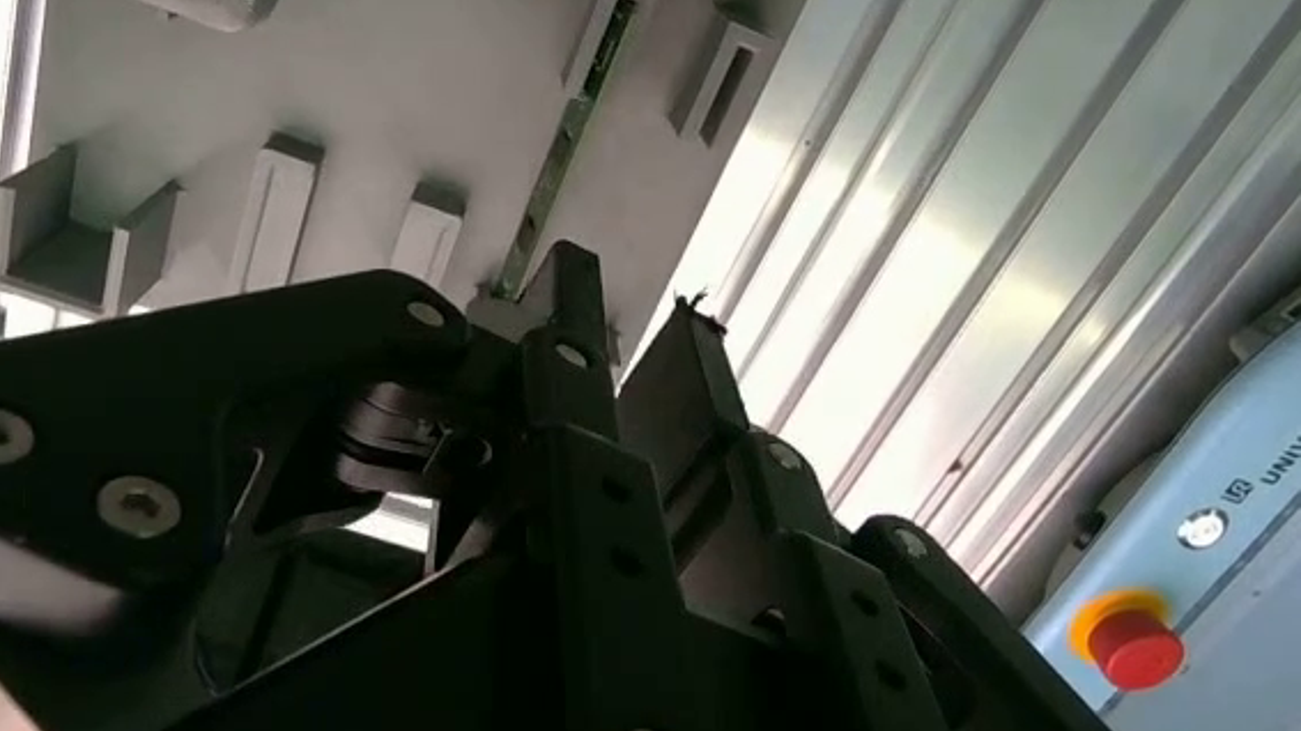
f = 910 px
> width check, the red button at (1134, 649) vs 2 inches: is it wider
Reply YES or NO.
NO
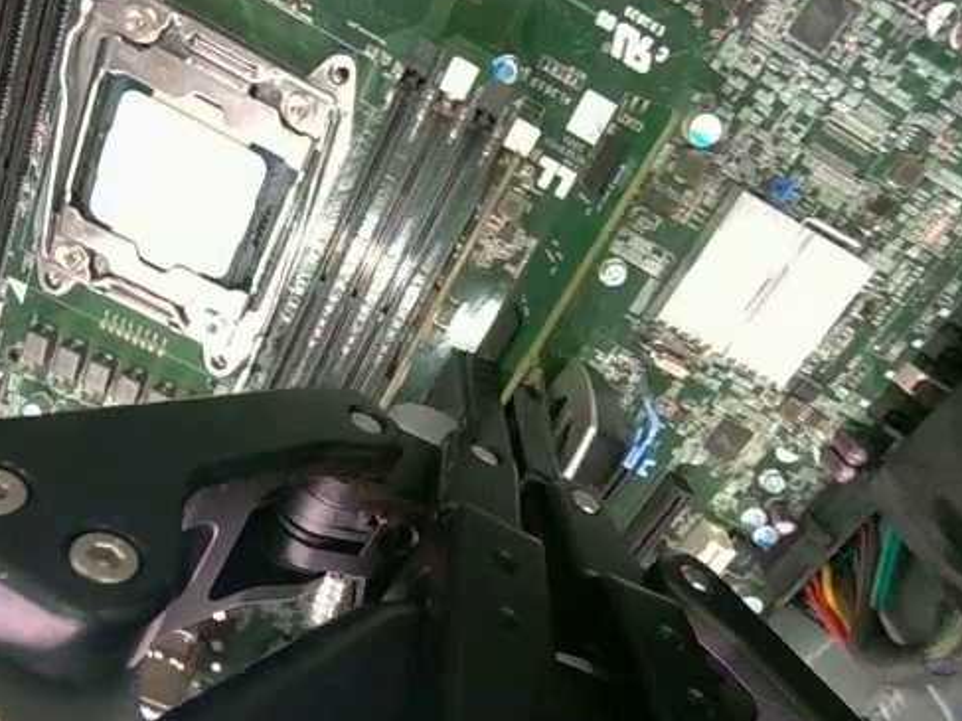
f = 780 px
> width check, the processor socket at (194, 160) vs 4 inches: is it wider
Reply YES or NO.
NO
